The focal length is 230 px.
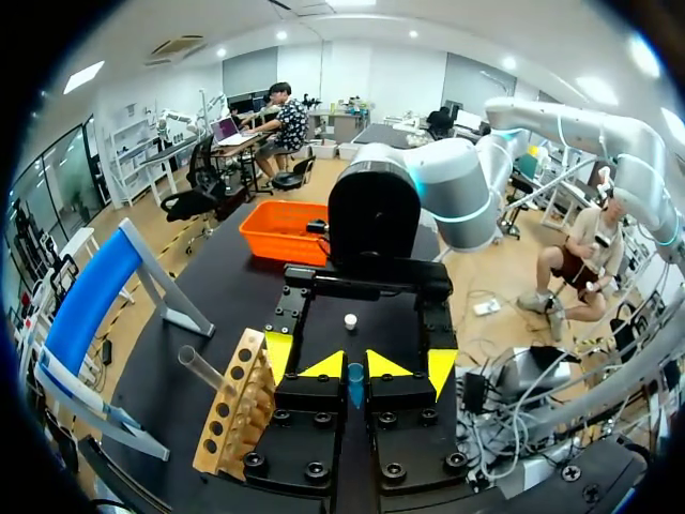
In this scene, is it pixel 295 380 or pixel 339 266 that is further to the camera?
pixel 339 266

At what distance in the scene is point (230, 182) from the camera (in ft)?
7.393

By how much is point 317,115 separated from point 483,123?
138.12 inches

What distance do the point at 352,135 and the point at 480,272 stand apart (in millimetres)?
2930

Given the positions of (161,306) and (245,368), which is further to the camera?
(161,306)

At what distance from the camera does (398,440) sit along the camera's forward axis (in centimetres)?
5.8

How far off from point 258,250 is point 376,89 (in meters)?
4.843

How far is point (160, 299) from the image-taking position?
35.8 centimetres

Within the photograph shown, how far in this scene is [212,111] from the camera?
2.838 meters

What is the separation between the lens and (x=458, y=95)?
340.5cm

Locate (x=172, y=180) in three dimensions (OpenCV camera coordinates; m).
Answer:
(-2.289, -1.113, 2.031)

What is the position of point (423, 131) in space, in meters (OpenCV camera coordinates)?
(0.804, -1.593, 2.207)

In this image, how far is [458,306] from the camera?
144.1 cm

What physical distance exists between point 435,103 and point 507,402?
16.790 ft

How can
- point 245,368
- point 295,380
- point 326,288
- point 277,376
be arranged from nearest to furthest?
point 295,380, point 277,376, point 326,288, point 245,368

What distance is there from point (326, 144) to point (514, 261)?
3.181 meters

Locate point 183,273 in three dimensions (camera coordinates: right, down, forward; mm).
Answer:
(-464, 14, 493)

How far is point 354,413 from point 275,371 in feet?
0.869

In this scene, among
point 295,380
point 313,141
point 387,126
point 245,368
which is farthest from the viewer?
point 313,141

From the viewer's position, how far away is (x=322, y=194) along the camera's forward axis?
247.9cm

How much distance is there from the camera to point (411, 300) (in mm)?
488

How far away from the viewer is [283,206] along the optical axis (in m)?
0.585

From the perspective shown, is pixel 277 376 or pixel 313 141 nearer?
pixel 277 376
